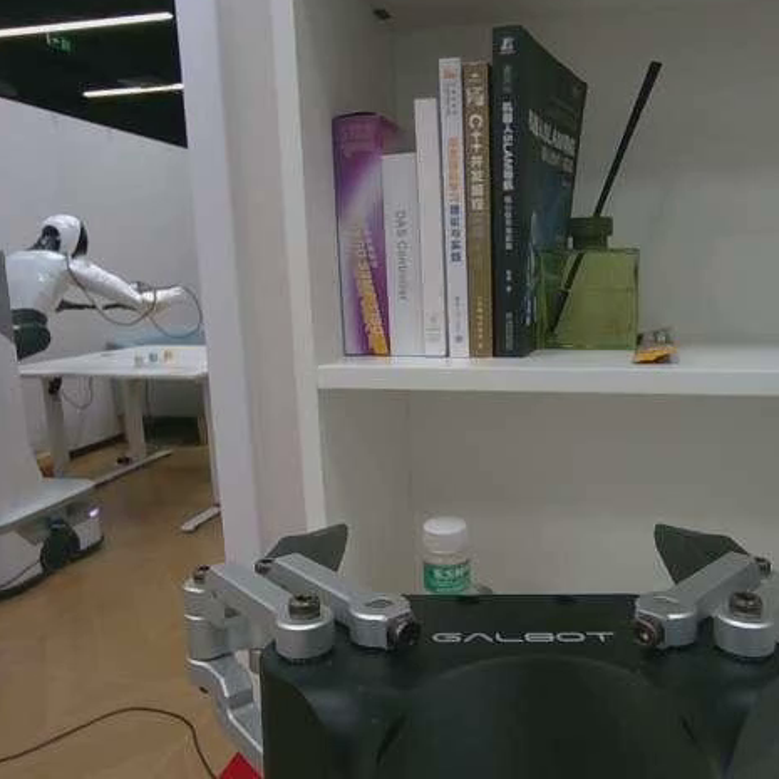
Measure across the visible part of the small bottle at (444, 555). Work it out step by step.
Real span ≈ 4.0 cm
Endpoints: (423, 555), (469, 555)
Span in pixels = 469 − 423 = 46 px
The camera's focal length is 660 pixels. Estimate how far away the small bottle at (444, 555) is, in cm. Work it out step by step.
Distance from the camera = focal length × real span ÷ span in pixels = 660 × 4.0 ÷ 46 = 57.4 cm
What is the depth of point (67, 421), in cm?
396.1
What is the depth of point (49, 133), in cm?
397.7
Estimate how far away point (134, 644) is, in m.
2.091
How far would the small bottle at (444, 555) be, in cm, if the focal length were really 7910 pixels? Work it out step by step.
Distance from the camera = focal length × real span ÷ span in pixels = 7910 × 4.0 ÷ 46 = 687.8 cm
